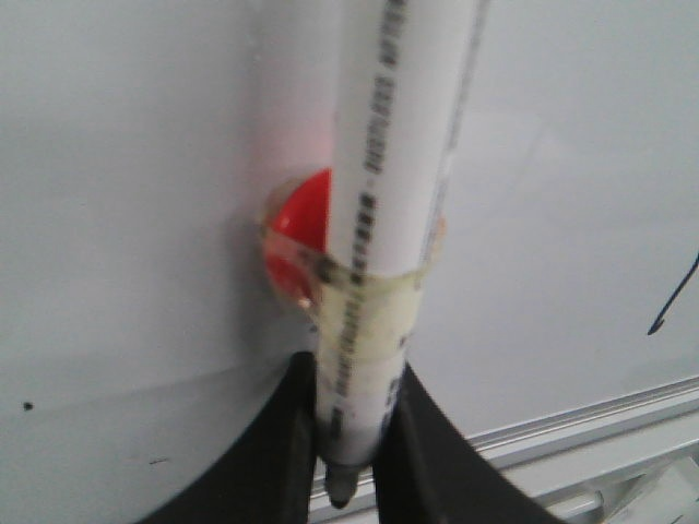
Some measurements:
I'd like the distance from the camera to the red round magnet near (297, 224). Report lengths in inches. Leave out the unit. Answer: 3.6
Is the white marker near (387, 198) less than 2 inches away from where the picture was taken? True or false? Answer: false
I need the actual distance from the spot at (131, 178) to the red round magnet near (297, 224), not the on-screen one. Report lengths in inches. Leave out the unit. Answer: 1.1
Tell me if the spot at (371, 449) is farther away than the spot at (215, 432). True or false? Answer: false
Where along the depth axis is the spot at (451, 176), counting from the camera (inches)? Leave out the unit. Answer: 4.0
